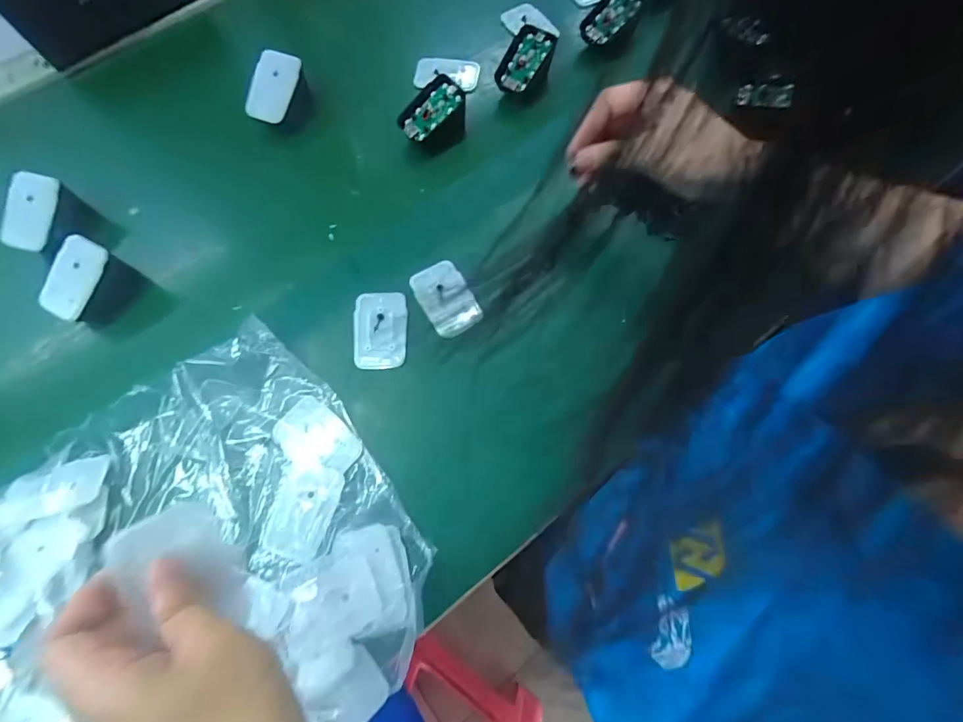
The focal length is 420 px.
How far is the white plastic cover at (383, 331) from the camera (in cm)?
36.6
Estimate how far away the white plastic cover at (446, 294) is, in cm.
37.2
